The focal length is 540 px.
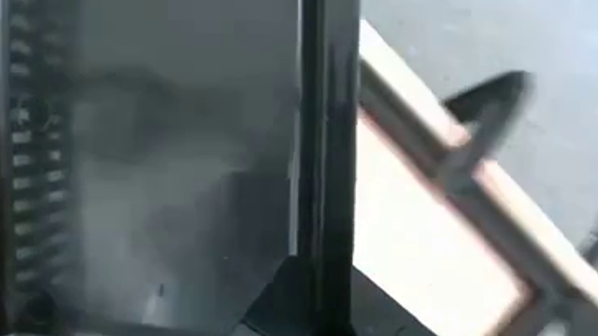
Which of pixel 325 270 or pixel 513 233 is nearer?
pixel 325 270

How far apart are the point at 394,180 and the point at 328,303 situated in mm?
332

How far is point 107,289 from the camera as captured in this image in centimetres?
16.1

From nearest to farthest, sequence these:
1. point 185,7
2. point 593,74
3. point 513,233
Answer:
1. point 185,7
2. point 513,233
3. point 593,74

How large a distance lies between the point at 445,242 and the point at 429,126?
0.291 ft

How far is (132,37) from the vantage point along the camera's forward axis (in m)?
0.154

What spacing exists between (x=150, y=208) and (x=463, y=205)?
29.0 cm

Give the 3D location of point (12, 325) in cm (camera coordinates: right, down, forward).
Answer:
(-9.6, 5.2, 16.6)

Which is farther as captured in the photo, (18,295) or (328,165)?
(18,295)

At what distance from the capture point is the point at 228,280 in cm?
15.5

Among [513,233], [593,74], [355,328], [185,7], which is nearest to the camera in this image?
[355,328]

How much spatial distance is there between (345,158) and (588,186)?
1421mm

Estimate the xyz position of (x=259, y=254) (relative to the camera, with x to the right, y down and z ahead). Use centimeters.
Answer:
(-1.2, 2.5, 15.3)

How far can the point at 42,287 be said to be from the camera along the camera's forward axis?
165 mm

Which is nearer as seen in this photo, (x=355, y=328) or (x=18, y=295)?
(x=355, y=328)

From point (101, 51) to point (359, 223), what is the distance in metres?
0.269

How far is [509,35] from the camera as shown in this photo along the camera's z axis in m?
1.320

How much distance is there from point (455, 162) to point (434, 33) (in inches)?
37.78

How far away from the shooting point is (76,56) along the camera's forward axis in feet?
0.518

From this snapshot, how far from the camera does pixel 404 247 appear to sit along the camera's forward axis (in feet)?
1.315

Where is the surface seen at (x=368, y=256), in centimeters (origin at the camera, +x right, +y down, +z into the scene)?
(4.9, 6.5, 39.3)

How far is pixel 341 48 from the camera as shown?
3.19 inches

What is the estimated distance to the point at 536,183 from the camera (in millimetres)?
1294
